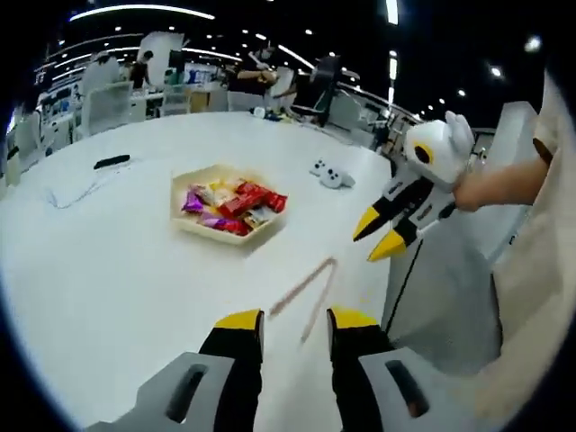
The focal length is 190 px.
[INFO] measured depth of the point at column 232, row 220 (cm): 27.6
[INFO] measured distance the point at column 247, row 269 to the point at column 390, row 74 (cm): 513.4
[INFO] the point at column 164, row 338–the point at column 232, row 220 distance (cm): 19.2
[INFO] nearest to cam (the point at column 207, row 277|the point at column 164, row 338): point at column 164, row 338
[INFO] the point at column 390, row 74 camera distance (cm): 307.6
